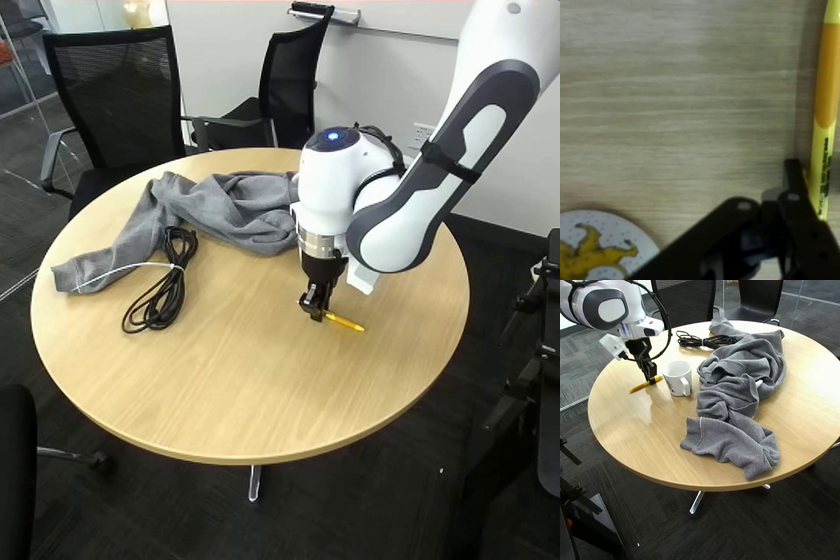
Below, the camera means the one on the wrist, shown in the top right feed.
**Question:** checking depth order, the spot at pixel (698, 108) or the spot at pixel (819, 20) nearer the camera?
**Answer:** The spot at pixel (819, 20)

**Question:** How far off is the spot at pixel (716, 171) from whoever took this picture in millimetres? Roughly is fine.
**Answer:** Approx. 169 mm

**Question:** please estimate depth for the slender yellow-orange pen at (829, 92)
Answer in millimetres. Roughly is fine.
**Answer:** Approx. 141 mm

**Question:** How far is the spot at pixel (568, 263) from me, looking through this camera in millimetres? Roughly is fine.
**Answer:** Approx. 140 mm

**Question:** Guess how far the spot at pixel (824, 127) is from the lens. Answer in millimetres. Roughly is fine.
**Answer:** Approx. 146 mm

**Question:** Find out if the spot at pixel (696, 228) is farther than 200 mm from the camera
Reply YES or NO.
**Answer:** NO

